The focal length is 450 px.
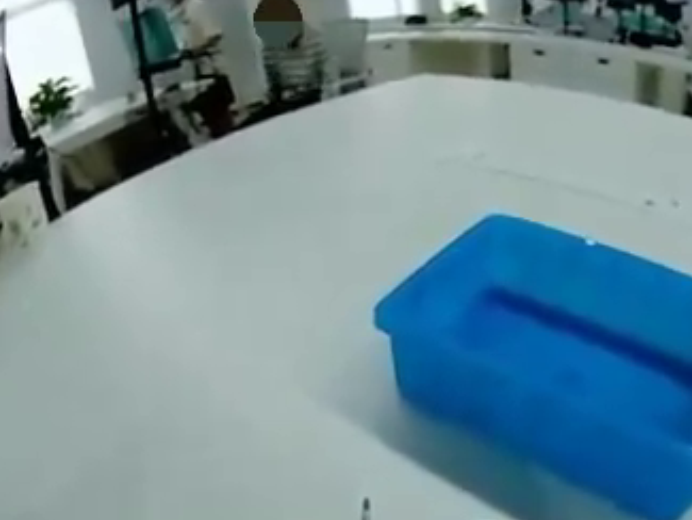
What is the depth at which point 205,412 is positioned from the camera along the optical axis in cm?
22.7

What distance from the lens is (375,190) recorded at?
453 mm

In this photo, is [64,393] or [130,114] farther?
[130,114]

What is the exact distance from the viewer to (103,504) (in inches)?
7.03

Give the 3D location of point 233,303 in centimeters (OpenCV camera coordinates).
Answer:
(-8.0, 3.0, 31.3)

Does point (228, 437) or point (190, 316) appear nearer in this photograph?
point (228, 437)

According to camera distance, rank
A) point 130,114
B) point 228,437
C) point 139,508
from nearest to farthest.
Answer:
point 139,508 < point 228,437 < point 130,114

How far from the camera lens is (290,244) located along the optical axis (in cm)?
37.9

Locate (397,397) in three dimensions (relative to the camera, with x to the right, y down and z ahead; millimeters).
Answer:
(26, 69, 219)

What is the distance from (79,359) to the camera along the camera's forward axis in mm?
284

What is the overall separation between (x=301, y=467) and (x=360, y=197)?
299mm

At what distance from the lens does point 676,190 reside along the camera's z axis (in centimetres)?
39.5

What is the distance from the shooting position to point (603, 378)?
204 mm

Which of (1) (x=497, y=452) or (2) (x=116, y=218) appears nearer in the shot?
(1) (x=497, y=452)

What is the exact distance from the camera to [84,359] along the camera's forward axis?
0.930ft

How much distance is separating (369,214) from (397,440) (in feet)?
0.796

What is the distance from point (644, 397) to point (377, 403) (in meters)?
0.141

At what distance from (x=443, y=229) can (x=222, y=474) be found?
25.6cm

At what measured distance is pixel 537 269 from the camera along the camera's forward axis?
25.1 cm

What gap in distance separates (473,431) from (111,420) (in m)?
0.203

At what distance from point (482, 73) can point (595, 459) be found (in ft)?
12.751

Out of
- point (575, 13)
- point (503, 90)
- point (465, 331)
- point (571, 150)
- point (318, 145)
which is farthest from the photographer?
point (575, 13)

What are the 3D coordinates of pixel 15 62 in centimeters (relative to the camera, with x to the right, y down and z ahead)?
(-287.1, -184.8, 289.5)
